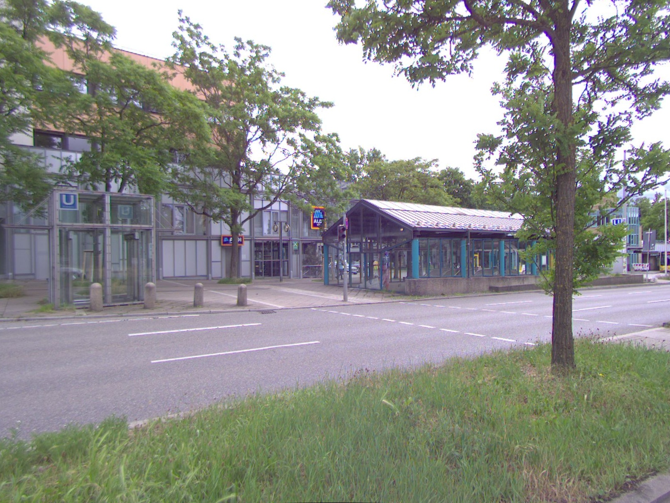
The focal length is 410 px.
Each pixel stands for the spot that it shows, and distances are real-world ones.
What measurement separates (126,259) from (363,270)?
11204 millimetres

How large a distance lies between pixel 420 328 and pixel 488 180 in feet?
14.9

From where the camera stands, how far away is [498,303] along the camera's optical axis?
14.3 meters

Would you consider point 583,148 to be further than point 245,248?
No

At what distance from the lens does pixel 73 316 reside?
11343 mm

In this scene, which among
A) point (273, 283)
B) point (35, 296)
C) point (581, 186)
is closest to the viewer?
point (581, 186)

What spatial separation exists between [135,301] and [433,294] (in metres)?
11.9

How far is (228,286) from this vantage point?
67.3ft

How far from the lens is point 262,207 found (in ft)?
106

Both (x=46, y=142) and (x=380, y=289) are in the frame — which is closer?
(x=380, y=289)

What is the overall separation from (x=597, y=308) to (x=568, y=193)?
980cm

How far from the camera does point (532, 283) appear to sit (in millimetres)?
4654

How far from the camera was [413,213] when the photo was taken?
68.0 ft

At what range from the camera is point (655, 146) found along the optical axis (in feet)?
14.8

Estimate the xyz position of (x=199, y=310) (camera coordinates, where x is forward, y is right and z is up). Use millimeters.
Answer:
(12676, -4172, -1754)

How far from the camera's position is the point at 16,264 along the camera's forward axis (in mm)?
23112

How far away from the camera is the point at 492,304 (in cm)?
1406

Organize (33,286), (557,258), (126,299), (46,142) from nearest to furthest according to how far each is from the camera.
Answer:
(557,258), (126,299), (33,286), (46,142)

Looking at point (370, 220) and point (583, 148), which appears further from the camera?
point (370, 220)

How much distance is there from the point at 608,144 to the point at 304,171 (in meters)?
20.7

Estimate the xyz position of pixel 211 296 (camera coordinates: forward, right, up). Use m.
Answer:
(15.45, -4.62, -1.64)

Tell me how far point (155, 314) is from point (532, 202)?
10450 mm

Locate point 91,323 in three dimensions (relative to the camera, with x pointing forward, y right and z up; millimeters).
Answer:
(10207, -6018, -1711)
